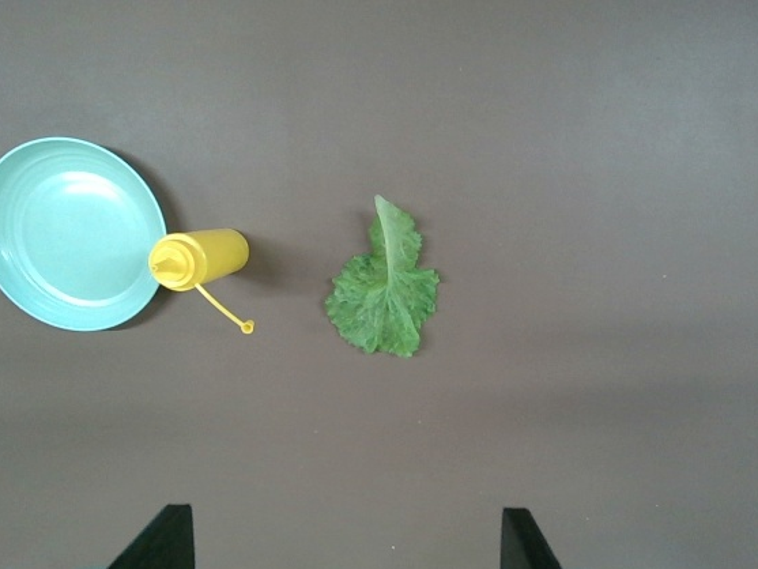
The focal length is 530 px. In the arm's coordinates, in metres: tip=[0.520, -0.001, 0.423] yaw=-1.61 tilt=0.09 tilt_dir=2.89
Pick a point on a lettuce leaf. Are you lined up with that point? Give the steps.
Lettuce leaf: pixel (381, 300)
Spot straight below the gripper: (380, 307)
Error right in the image ≈ 0.002 m
Error up in the image ≈ 0.007 m
Image right, in the arm's axes = (cos(yaw), sin(yaw)) = (cos(-1.61), sin(-1.61)) = (-0.039, -0.999)
Image up, in the arm's axes = (-sin(yaw), cos(yaw)) = (0.999, -0.039)
Move = error right * image right + error up * image up = 0.002 * (-0.039, -0.999) + 0.007 * (0.999, -0.039) = (0.007, -0.002) m
New position = tip + move = (0.520, -0.001) + (0.007, -0.002) = (0.527, -0.003) m
Length of the move = sqrt(0.007^2 + (-0.002)^2) = 0.007 m
Lined up (within 0.02 m)? 0.007 < 0.02, so yes
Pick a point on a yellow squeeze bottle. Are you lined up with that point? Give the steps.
Yellow squeeze bottle: pixel (191, 259)
Spot straight below the gripper: (380, 307)
Error right in the image ≈ -0.150 m
Error up in the image ≈ 0.062 m
Image right, in the arm's axes = (cos(yaw), sin(yaw)) = (cos(-1.61), sin(-1.61)) = (-0.039, -0.999)
Image up, in the arm's axes = (-sin(yaw), cos(yaw)) = (0.999, -0.039)
Move = error right * image right + error up * image up = -0.150 * (-0.039, -0.999) + 0.062 * (0.999, -0.039) = (0.068, 0.147) m
New position = tip + move = (0.520, -0.001) + (0.068, 0.147) = (0.588, 0.146) m
Length of the move = sqrt(0.068^2 + 0.147^2) = 0.162 m
Lined up (within 0.02 m)? 0.162 >= 0.02, so no
